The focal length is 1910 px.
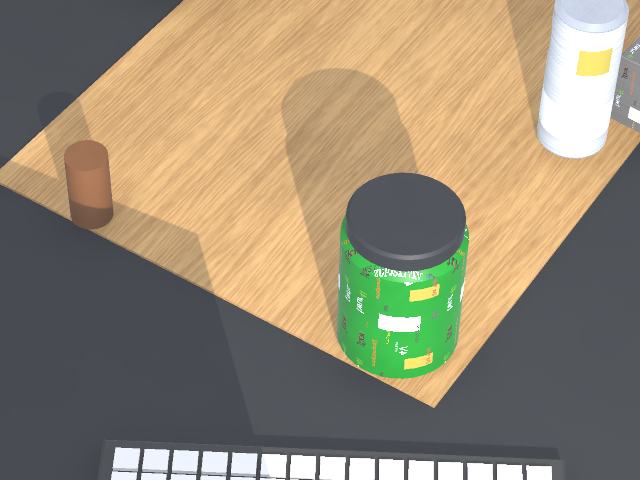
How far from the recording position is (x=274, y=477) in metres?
1.226

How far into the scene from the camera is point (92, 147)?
4.452ft

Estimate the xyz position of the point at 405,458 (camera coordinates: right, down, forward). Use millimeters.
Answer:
(55, 142, 1238)

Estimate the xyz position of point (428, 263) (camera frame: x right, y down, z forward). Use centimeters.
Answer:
(6.9, 1.5, 121.2)

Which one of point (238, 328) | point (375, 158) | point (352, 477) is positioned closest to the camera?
point (352, 477)

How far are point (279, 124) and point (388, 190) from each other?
23.8 cm

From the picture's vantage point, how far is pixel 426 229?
1.221 m

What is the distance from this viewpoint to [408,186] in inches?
49.08

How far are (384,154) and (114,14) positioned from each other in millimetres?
268

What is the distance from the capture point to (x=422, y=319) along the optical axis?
4.089 feet

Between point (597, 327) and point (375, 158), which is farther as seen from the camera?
point (375, 158)

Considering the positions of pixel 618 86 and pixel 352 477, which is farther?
pixel 618 86

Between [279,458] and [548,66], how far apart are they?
0.369m

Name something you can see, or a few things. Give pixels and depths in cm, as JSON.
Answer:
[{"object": "cylinder", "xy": [88, 184], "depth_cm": 135.1}, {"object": "jar", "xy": [401, 275], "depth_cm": 121.7}]

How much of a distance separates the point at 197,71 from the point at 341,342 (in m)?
0.305

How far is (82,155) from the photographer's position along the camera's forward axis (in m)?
1.351

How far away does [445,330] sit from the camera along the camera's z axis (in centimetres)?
127.0

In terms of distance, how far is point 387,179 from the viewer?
1.251 meters
